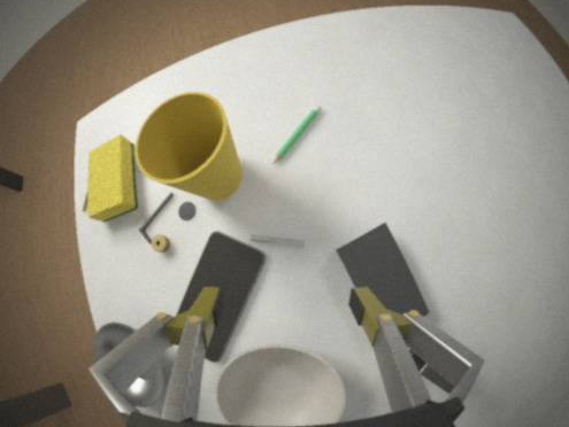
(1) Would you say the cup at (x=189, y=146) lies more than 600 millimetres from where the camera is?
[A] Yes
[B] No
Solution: [B]
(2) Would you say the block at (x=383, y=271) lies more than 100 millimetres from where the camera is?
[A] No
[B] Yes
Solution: [B]
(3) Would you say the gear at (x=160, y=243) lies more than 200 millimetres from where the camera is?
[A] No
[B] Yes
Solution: [B]
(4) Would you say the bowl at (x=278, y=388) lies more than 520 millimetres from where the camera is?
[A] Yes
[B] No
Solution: [B]
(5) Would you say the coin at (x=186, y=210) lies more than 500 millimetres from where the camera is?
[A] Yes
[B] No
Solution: [B]
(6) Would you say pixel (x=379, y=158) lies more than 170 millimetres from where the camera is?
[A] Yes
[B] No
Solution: [A]
